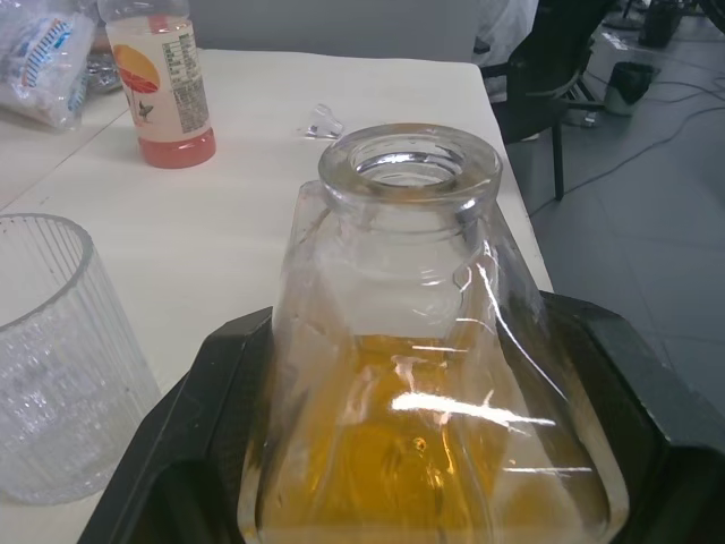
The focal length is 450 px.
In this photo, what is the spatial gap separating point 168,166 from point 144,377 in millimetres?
239

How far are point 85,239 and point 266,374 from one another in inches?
4.52

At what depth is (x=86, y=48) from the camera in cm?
42.0

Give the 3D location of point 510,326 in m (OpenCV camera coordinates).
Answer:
(0.026, 0.009, 0.077)

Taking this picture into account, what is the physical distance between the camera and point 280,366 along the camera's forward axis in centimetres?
7.5

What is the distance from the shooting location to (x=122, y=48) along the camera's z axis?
321 millimetres

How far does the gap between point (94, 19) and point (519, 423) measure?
52.1 centimetres

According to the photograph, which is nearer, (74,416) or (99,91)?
(74,416)

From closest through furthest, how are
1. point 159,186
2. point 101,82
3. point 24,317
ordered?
point 24,317 < point 159,186 < point 101,82

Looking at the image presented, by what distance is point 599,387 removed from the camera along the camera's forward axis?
0.217 feet

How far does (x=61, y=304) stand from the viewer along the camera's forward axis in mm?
133

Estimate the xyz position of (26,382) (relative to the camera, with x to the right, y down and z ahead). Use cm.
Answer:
(-10.2, 3.3, 13.4)

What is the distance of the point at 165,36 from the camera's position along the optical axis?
321 millimetres

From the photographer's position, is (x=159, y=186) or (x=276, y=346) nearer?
(x=276, y=346)

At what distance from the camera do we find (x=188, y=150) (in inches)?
14.52

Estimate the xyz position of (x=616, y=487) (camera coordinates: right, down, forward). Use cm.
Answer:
(3.6, 3.0, 6.2)

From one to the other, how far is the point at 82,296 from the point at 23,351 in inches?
0.86

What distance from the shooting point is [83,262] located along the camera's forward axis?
14.1 cm

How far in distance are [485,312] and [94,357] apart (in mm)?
135

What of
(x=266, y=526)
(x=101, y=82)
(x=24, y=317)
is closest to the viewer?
(x=266, y=526)

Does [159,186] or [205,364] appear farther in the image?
[159,186]

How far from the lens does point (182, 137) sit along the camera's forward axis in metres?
0.36
